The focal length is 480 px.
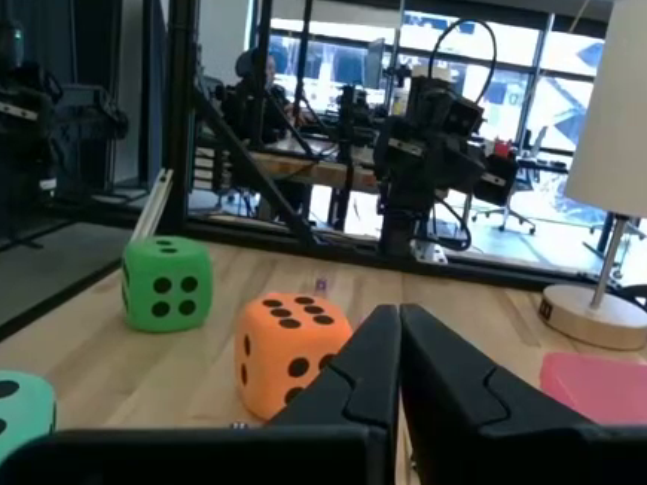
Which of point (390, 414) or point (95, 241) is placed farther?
point (95, 241)

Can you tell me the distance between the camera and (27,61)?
728 millimetres

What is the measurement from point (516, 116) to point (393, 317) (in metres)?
4.67

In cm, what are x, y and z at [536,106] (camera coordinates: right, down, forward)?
(187.9, -120.2, 417.4)

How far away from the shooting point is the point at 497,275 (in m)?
0.76

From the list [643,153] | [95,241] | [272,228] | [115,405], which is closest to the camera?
[115,405]

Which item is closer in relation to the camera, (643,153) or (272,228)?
(643,153)

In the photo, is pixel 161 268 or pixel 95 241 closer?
pixel 161 268

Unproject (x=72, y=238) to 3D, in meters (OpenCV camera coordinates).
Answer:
(-0.368, -0.005, 0.747)

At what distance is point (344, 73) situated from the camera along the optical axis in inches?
162.94

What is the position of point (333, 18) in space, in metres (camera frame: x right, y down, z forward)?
(0.096, -1.909, 4.184)

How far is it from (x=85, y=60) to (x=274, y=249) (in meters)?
2.91

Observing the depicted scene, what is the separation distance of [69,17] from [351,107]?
1.90 metres

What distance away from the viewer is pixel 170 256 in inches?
19.23

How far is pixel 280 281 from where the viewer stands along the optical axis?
667 mm

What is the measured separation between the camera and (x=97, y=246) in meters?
0.73

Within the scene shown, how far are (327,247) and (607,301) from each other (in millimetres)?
416

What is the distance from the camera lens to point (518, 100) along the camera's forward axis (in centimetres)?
424.8

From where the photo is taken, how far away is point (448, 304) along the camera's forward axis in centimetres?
65.9

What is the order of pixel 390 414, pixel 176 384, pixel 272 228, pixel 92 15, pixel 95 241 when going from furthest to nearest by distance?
pixel 92 15
pixel 272 228
pixel 95 241
pixel 176 384
pixel 390 414

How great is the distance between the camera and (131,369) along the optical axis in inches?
17.03

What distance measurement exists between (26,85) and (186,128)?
8.60 inches

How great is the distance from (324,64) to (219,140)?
3650mm
